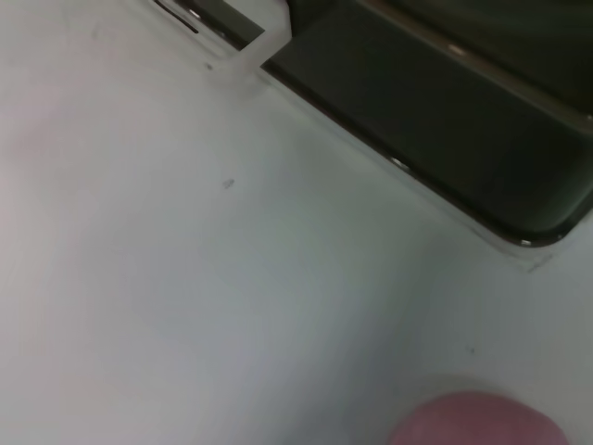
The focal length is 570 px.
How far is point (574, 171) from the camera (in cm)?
17.1
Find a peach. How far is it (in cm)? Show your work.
Location: (477, 424)
Endpoints: (405, 418), (548, 418)
Size in pixels = 548 - 405 = 143 px
Physical size ≈ 5.2 cm
Distance from the camera = focal length * physical size / size in pixels = 570 * 5.2 / 143 = 20.7 cm
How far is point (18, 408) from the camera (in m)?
0.247
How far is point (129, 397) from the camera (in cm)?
24.2
